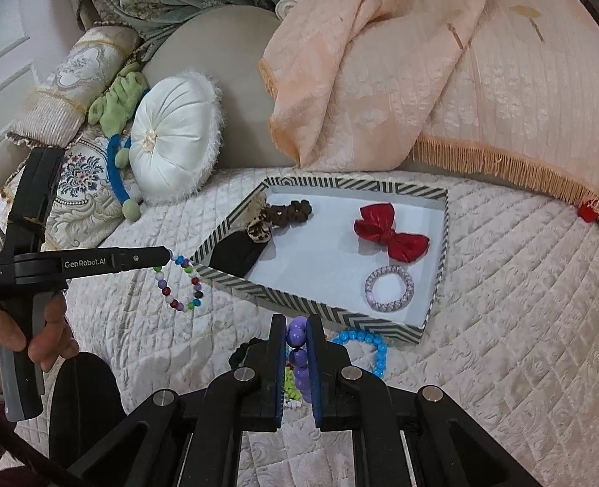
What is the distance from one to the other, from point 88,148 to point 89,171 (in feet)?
0.342

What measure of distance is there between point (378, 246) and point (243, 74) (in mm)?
524

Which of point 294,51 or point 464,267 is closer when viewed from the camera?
point 464,267

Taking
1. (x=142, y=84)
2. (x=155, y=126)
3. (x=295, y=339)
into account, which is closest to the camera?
(x=295, y=339)

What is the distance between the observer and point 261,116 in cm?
58.6

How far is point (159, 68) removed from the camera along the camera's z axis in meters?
0.655

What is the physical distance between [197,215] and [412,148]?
45.4 centimetres

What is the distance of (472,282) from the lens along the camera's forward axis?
0.251m

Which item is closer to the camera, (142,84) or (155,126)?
(155,126)

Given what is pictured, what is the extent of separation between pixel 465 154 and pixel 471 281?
0.227 meters

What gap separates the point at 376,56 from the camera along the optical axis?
0.359 metres

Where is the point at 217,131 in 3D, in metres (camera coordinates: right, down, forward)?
(-0.194, -0.271, 0.564)

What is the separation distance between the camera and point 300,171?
1.871 feet

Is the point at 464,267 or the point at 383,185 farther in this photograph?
the point at 383,185

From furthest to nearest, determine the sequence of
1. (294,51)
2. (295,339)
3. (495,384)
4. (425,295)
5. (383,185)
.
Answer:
1. (294,51)
2. (383,185)
3. (425,295)
4. (495,384)
5. (295,339)

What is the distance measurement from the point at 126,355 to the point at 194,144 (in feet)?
1.558

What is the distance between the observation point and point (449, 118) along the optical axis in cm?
33.1

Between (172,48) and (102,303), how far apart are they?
77.3cm

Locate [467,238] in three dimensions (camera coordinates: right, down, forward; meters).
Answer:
(0.226, -0.009, 0.298)

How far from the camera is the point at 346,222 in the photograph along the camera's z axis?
1.253ft

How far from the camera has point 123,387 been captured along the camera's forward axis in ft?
0.858

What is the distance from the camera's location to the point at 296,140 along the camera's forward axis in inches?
20.74

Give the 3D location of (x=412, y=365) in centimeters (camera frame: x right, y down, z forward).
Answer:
(10.7, 11.3, 21.0)
